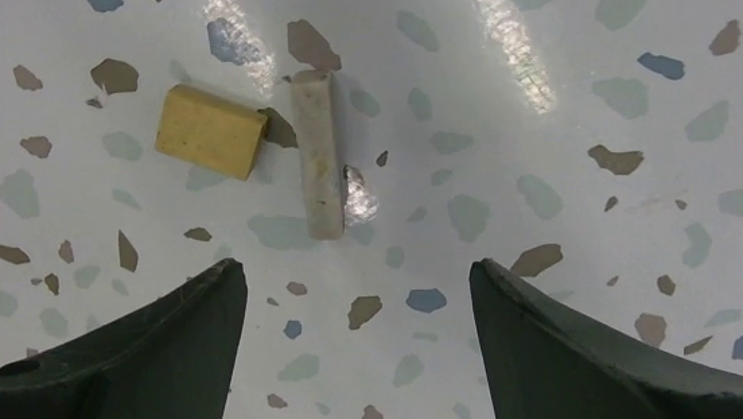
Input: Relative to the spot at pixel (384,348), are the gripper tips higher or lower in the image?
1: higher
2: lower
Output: 1
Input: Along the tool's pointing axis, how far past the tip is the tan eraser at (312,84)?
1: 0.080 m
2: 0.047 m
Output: 2
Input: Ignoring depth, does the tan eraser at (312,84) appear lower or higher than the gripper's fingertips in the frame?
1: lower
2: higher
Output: 2
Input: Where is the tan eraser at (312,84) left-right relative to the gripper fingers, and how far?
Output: 0.013 m left
